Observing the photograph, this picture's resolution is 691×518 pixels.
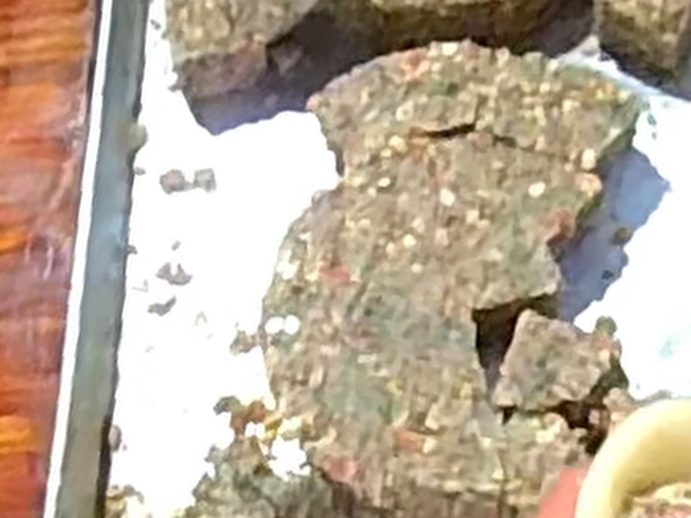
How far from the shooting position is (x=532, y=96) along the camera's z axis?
66.3cm

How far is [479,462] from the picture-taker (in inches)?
22.95

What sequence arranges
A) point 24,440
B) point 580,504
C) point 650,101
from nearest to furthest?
point 580,504 < point 24,440 < point 650,101

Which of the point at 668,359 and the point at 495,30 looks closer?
the point at 668,359

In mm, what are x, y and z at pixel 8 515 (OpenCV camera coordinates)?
(-163, 123, 630)

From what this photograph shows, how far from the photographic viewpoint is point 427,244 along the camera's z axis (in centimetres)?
64.3

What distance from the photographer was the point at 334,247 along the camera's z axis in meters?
0.648

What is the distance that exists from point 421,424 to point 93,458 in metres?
0.173

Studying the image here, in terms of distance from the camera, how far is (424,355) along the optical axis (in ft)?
2.023

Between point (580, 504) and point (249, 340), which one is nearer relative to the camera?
point (580, 504)

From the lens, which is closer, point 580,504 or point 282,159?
point 580,504

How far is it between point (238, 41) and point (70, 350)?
196 mm

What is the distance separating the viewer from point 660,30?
0.686m

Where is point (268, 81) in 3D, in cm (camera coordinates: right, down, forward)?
(-4.6, -10.7, 75.0)

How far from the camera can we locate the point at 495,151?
0.657 meters

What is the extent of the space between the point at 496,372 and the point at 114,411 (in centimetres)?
20.7

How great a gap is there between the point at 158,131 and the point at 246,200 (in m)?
0.069

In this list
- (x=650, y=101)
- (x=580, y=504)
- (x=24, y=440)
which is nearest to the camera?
(x=580, y=504)

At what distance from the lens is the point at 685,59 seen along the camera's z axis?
72.3 cm

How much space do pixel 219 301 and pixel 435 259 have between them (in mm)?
136

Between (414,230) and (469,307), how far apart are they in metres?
0.052

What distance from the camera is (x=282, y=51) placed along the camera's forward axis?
0.748 meters

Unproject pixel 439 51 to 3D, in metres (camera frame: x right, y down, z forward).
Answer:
(0.052, -0.115, 0.685)
